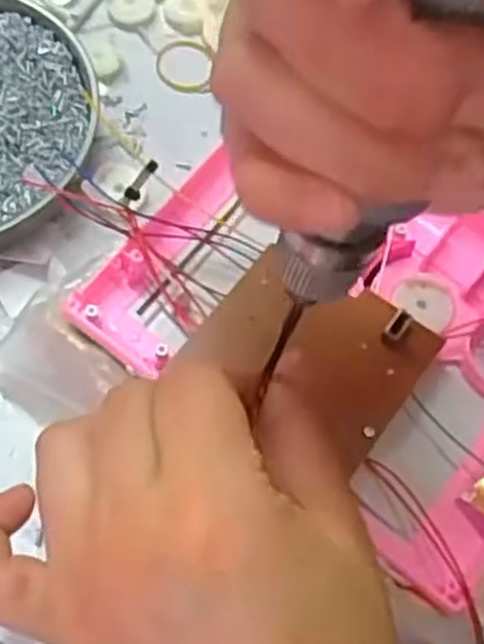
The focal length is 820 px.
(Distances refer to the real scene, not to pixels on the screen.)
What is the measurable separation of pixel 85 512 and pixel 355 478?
11.0 cm

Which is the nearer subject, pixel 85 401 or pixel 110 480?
pixel 110 480

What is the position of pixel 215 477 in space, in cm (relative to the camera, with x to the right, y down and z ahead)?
(-0.6, 3.6, 19.2)

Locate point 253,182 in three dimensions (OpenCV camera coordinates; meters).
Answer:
(0.002, -0.027, 0.161)

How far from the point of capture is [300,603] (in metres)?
0.190

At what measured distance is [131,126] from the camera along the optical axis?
0.371 m

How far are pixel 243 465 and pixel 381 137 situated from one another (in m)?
0.087

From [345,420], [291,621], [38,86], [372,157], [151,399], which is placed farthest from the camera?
[38,86]

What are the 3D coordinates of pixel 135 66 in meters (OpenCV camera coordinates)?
(-0.050, -0.120, 0.383)

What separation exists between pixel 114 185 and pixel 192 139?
0.047m

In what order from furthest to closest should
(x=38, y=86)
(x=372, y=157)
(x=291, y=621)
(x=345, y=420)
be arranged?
(x=38, y=86)
(x=345, y=420)
(x=291, y=621)
(x=372, y=157)

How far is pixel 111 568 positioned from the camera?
19.2 centimetres

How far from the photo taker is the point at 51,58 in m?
0.355

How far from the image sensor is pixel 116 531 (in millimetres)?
194

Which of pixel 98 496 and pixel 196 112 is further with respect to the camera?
pixel 196 112

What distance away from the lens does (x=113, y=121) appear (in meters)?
0.371

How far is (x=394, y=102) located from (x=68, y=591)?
0.453 feet

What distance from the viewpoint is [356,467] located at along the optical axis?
0.926 ft

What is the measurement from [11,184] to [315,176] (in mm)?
222

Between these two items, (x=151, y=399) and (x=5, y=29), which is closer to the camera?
(x=151, y=399)

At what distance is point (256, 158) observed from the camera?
0.520ft

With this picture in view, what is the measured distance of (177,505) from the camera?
0.188m
